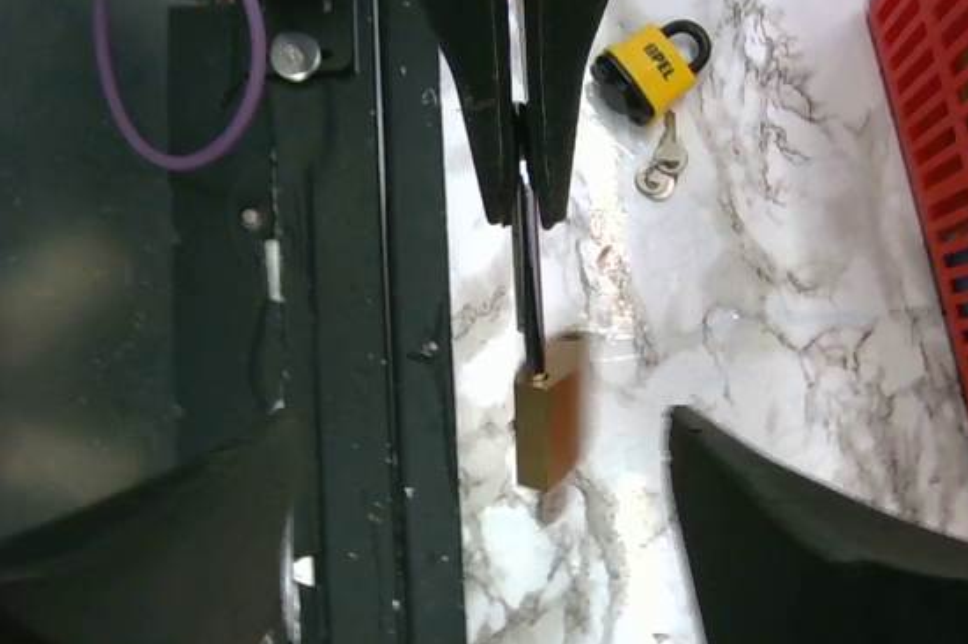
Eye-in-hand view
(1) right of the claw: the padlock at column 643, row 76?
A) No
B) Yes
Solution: B
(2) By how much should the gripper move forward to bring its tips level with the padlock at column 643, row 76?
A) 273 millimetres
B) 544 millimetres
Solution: A
